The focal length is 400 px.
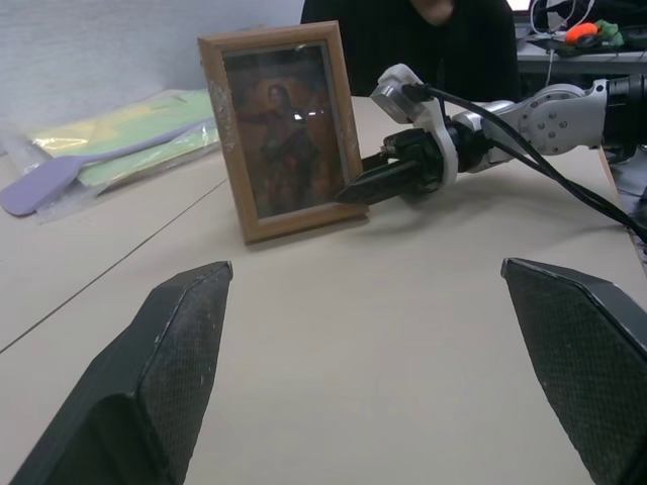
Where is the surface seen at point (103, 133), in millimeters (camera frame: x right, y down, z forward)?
(-331, -166, 597)

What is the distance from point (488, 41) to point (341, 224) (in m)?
0.699

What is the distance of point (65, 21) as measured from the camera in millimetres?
662

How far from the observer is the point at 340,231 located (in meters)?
0.363

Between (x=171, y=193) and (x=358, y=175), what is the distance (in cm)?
22.6

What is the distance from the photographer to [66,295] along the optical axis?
30.9 cm

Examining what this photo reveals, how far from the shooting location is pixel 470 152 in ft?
1.187

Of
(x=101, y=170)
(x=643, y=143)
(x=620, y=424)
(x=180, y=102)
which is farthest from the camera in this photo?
(x=180, y=102)

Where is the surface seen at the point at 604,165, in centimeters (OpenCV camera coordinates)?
(31.2, -8.7, 43.7)

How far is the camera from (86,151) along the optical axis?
55.1 centimetres

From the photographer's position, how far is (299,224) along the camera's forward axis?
13.98 inches

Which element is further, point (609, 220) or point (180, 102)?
point (180, 102)

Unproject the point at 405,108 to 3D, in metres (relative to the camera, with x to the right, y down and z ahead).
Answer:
(0.074, -0.121, 0.356)

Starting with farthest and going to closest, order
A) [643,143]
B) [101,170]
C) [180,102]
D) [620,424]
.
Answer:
[180,102]
[101,170]
[643,143]
[620,424]

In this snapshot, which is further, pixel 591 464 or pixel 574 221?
pixel 574 221

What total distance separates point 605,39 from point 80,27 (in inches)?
49.41

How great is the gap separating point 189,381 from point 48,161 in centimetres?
61.6

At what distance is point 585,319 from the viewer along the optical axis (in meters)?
0.071

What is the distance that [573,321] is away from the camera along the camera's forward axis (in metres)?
0.074

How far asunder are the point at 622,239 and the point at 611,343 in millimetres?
333

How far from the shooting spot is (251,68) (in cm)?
32.0

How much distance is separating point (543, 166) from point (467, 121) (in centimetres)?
7.6

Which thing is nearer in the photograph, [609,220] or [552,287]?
[552,287]
